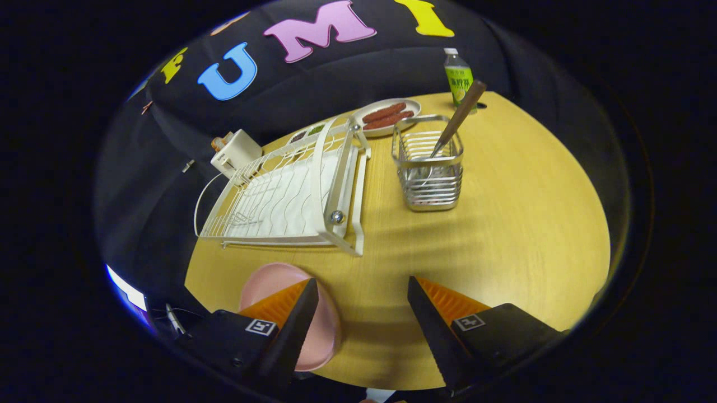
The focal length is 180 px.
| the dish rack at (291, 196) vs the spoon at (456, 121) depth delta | 21.5 cm |
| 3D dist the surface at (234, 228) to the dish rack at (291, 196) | 20.9 cm |
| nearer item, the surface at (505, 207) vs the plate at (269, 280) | the surface at (505, 207) |
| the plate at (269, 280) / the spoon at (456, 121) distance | 35.9 cm |
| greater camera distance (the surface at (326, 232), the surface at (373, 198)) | the surface at (373, 198) |
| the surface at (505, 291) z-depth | 13.4 cm |
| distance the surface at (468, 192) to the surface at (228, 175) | 66.7 cm |
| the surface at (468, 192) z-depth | 22.9 cm |
